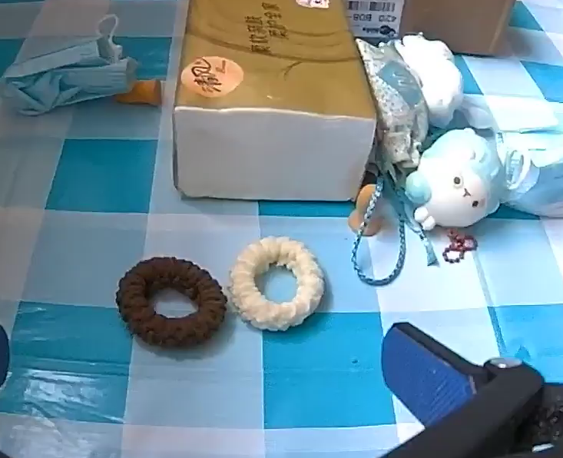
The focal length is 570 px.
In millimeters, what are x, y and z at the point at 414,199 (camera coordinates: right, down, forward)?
(68, -14, 288)

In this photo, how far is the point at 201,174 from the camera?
0.929ft

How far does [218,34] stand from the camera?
0.291 metres

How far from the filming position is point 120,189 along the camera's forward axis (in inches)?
11.74

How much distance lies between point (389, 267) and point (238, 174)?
3.50 inches

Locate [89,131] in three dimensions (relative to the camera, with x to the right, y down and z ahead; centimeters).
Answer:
(-11.4, -5.8, 32.5)

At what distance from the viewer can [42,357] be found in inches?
9.08

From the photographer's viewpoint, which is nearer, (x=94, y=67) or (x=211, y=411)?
(x=211, y=411)

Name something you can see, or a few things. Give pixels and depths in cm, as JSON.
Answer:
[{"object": "blue sheep plush", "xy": [461, 188], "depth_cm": 27.4}, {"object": "gold tissue pack", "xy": [269, 87], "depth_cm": 26.6}, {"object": "brown scrunchie", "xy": [170, 302], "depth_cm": 25.7}, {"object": "cream scrunchie", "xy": [276, 283], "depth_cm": 27.1}]

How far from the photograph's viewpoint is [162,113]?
0.341 metres

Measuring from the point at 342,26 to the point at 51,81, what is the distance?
0.174 m

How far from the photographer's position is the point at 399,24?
1.298 feet

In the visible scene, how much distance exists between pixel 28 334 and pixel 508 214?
26.3 cm

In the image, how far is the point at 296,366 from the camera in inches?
9.60

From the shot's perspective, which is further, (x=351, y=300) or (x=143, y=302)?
(x=351, y=300)

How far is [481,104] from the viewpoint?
0.381 metres

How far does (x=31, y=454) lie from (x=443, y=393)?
0.556ft

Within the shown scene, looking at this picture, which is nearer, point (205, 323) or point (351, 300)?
point (205, 323)
